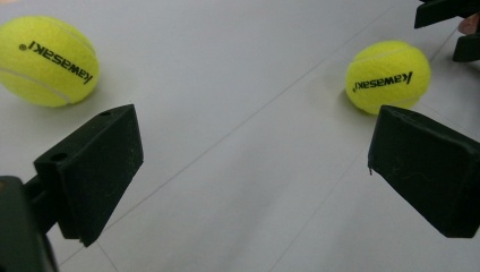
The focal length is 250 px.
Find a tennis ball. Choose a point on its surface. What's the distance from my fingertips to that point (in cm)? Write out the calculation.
Where the fingertips would meet: at (250, 125), depth ~ 10.8 cm
Tennis ball: at (49, 64), depth ~ 16.5 cm
Ahead = object depth - fingertip depth = 16.5 - 10.8 = 5.7 cm
Right of the fingertips ~ -13.4 cm
Down from the fingertips ~ -4.4 cm
Total distance = sqrt(ahead**2 + right**2 + down**2) = sqrt(5.7**2 + (-13.4)**2 + (-4.4)**2) = 15.2 cm
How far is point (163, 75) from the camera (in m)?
0.239
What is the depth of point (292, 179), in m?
0.193
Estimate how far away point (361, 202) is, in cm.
18.9
